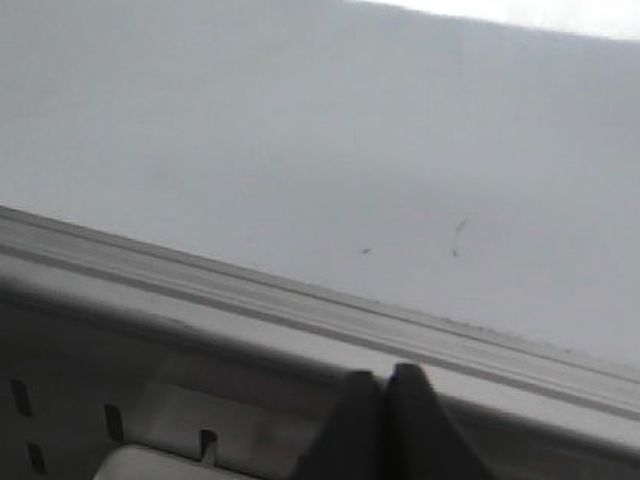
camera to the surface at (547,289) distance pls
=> about 18 centimetres
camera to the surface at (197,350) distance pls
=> about 19 centimetres
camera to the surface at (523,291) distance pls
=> about 18 centimetres
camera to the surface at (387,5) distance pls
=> about 19 centimetres
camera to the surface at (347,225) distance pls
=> about 19 centimetres
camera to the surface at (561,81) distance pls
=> about 18 centimetres
